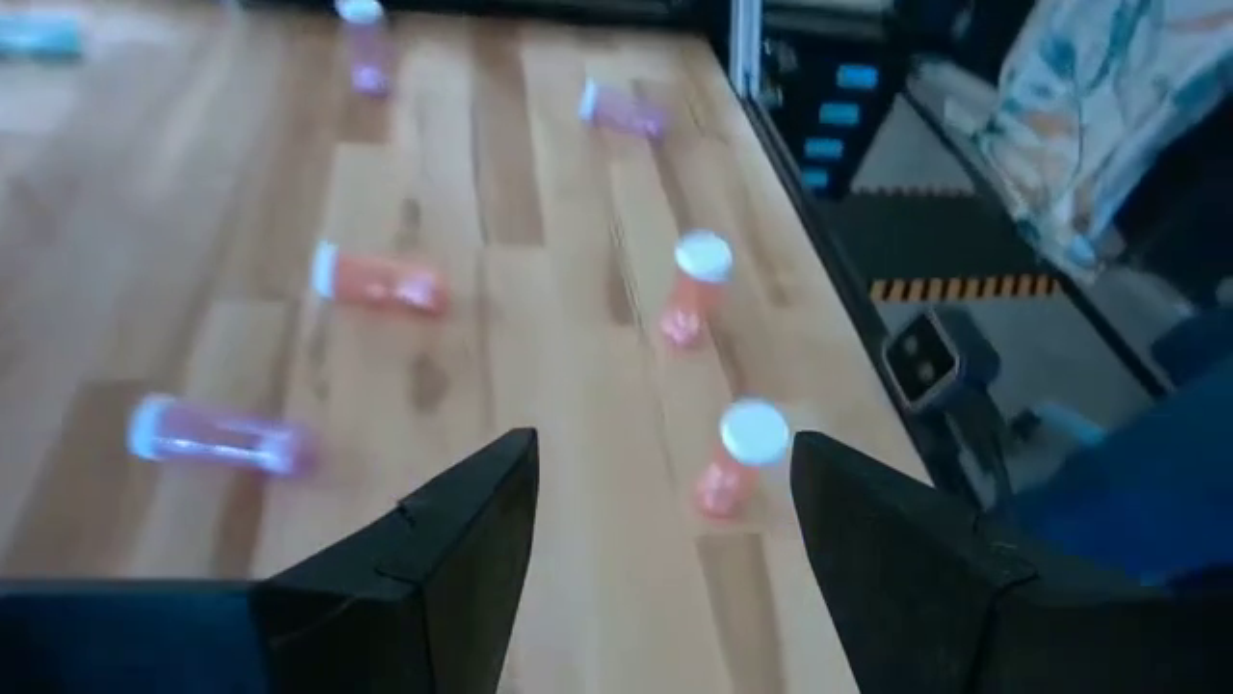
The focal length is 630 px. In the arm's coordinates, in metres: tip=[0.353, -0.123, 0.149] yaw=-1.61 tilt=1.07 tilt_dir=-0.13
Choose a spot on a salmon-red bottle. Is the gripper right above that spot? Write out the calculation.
Salmon-red bottle: at (756, 436)
Spot straight below the gripper: (580, 691)
Offset right in the image ≈ 0.060 m
Offset up in the image ≈ 0.079 m
Image right, in the arm's axes = (cos(yaw), sin(yaw)) = (cos(-1.61), sin(-1.61)) = (-0.039, -0.999)
Image up, in the arm's axes = (-sin(yaw), cos(yaw)) = (0.999, -0.039)
Move = offset right * image right + offset up * image up = 0.060 * (-0.039, -0.999) + 0.079 * (0.999, -0.039) = (0.077, -0.063) m
Target = tip + move = (0.353, -0.123) + (0.077, -0.063) = (0.430, -0.186) m
Length of the move = sqrt(0.077^2 + (-0.063)^2) = 0.099 m
Lined up (within 0.02 m)? 0.099 >= 0.02, so no
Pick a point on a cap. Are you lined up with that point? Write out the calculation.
Cap: at (147, 413)
Spot straight below the gripper: (580, 691)
Offset right in the image ≈ -0.185 m
Offset up in the image ≈ 0.090 m
Image right, in the arm's axes = (cos(yaw), sin(yaw)) = (cos(-1.61), sin(-1.61)) = (-0.039, -0.999)
Image up, in the arm's axes = (-sin(yaw), cos(yaw)) = (0.999, -0.039)
Move = offset right * image right + offset up * image up = -0.185 * (-0.039, -0.999) + 0.090 * (0.999, -0.039) = (0.097, 0.181) m
Target = tip + move = (0.353, -0.123) + (0.097, 0.181) = (0.450, 0.058) m
Length of the move = sqrt(0.097^2 + 0.181^2) = 0.205 m
Lined up (within 0.02 m)? 0.205 >= 0.02, so no
